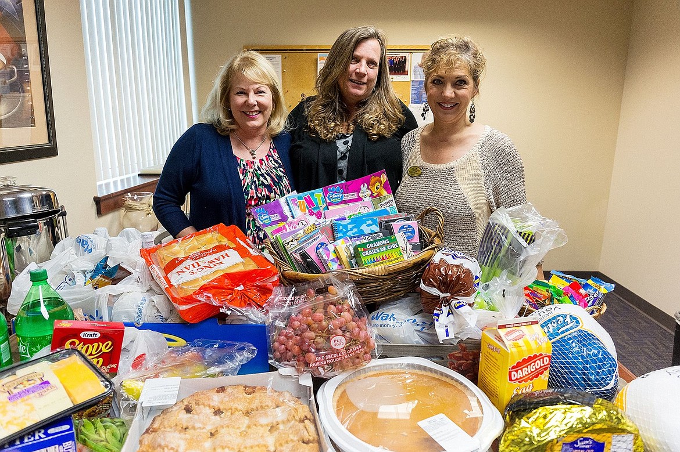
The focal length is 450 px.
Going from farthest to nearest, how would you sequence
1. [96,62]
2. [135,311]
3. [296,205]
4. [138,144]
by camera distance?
[138,144] > [96,62] > [296,205] > [135,311]

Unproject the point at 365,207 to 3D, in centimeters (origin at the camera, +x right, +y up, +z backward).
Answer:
(7, 5, -125)

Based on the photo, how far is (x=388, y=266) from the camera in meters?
1.03

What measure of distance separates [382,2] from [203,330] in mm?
3789

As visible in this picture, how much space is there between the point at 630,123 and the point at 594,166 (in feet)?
1.56

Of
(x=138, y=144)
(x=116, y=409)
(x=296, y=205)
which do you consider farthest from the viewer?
(x=138, y=144)

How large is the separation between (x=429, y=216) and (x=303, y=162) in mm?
509

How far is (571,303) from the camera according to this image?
110 cm

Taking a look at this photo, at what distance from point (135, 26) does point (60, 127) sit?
5.22 feet

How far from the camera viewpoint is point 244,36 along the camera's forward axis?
409 cm

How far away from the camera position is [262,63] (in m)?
1.58

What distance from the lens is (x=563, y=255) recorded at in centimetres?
449

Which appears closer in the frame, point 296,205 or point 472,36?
point 296,205

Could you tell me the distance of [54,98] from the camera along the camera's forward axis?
2205 mm

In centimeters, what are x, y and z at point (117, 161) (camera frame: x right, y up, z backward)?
(-162, 47, -330)

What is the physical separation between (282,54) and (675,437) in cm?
399

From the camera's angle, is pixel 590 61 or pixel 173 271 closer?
pixel 173 271

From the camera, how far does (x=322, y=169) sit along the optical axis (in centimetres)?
169

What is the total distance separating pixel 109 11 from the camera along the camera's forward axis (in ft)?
10.2

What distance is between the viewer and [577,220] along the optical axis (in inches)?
173

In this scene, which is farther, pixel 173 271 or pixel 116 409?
pixel 173 271

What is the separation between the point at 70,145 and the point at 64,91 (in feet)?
0.90

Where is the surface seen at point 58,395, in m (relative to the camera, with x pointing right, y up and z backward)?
(-0.43, -0.26, -0.69)
